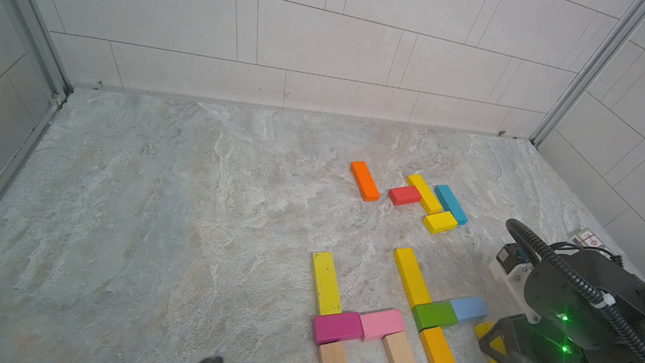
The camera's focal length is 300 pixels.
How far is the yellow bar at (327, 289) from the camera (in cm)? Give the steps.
Real size ≈ 8.2 cm
Endpoints: (323, 252), (330, 314)
Size in pixels = √((330 − 323)² + (314 − 252)²) = 62 px
Distance from the camera = focal length × real size ÷ size in pixels = 300 × 8.2 ÷ 62 = 39.7 cm
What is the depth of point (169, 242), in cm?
38.3
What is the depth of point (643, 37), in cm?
68.9
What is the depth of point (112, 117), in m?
0.490
